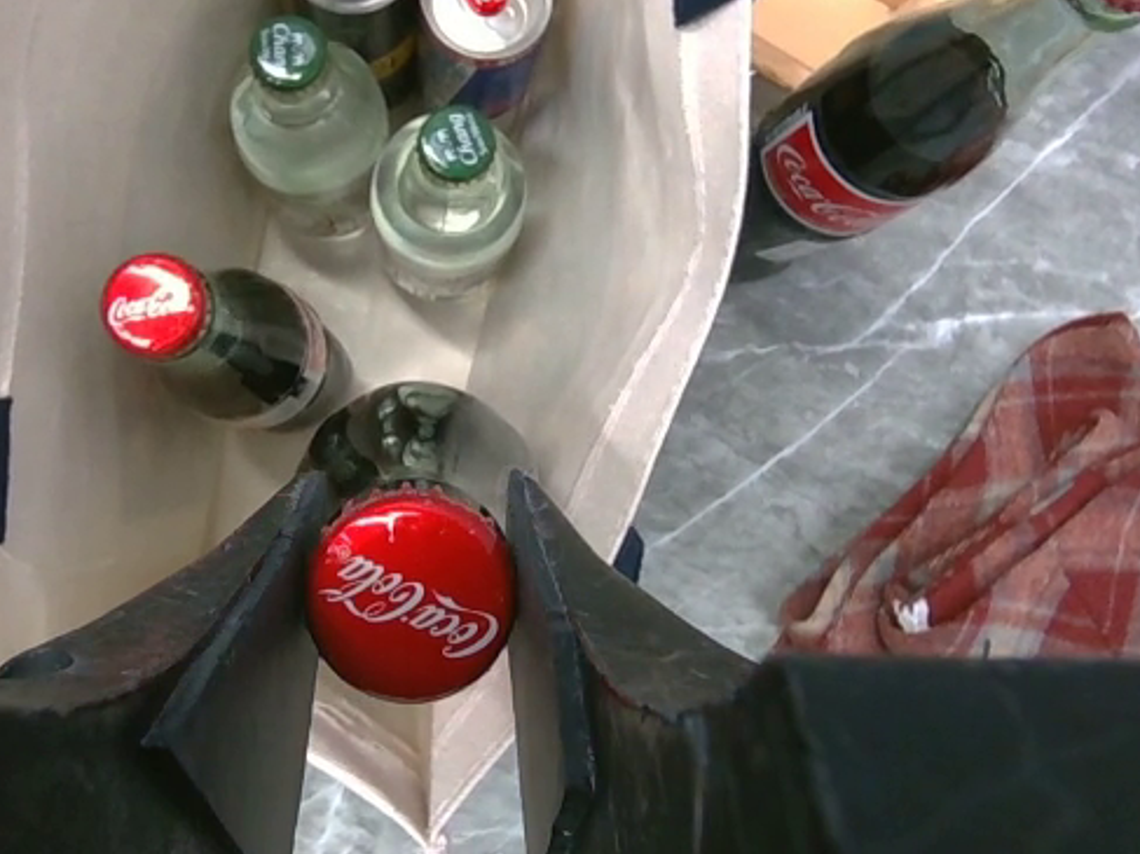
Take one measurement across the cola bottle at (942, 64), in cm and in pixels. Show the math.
Real size ≈ 4.8 cm
Endpoints: (913, 14), (992, 147)
Size in the image = √((992 - 913)² + (147 - 14)²) = 155 px
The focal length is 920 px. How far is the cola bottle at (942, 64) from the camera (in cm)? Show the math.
Distance = focal length × real size / size in the image = 920 × 4.8 / 155 = 28.5 cm
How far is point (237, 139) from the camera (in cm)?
37.2
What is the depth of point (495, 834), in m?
0.030
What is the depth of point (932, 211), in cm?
49.6
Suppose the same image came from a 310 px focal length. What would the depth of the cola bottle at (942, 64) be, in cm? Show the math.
Distance = focal length × real size / size in the image = 310 × 4.8 / 155 = 9.6 cm
